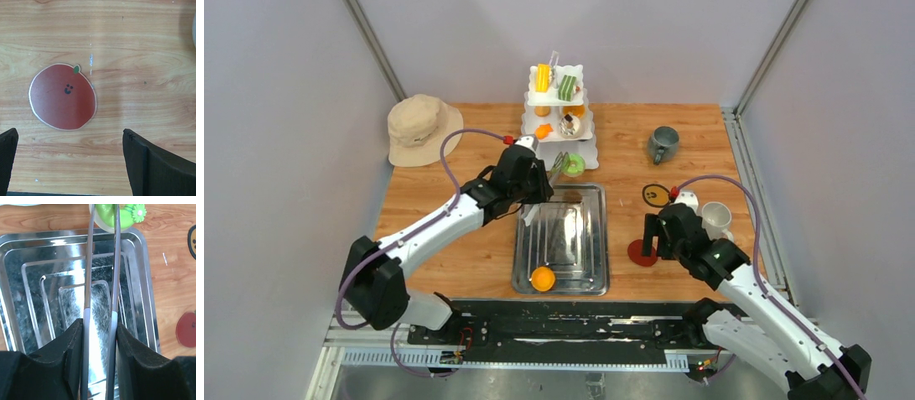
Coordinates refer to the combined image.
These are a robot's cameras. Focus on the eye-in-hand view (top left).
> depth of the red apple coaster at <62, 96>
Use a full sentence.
From the lens, the red apple coaster at <62, 96> is about 250 millimeters away.
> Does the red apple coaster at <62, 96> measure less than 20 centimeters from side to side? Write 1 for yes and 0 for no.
1
